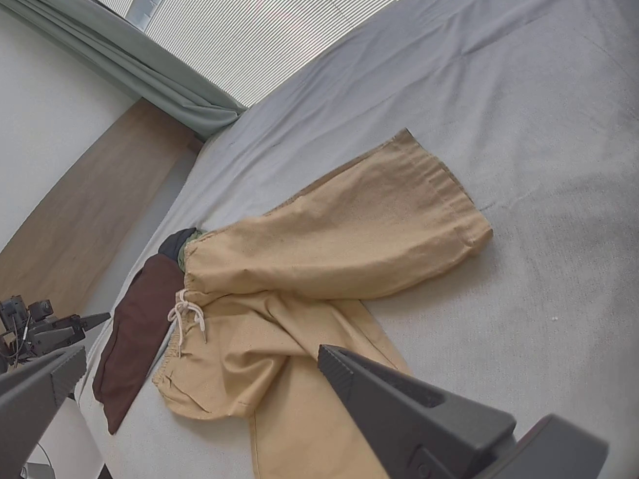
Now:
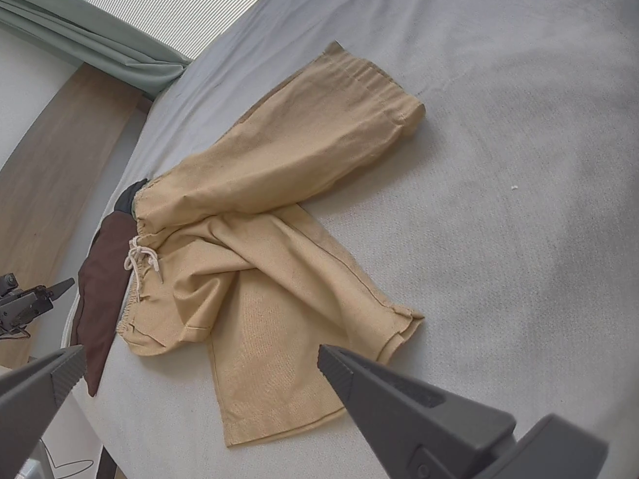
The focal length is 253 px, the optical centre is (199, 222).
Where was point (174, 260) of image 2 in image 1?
[222, 325]
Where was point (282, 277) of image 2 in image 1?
hidden
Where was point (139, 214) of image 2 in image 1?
[190, 269]
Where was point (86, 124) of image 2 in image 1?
[137, 158]
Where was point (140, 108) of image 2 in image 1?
[190, 148]
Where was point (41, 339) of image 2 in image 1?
hidden
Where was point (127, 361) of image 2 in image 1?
[158, 412]
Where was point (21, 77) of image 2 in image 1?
[80, 103]
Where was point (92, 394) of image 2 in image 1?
[112, 432]
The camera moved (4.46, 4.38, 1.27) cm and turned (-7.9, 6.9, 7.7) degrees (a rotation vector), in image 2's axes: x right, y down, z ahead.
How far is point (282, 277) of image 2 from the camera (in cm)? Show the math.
Match in image 1: hidden, so can't triangulate
Depth by eye ≈ 20.3 cm
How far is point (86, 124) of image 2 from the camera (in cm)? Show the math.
Match in image 1: (137, 158)
Lens distortion: too large to triangulate
Depth by eye ≈ 114.5 cm
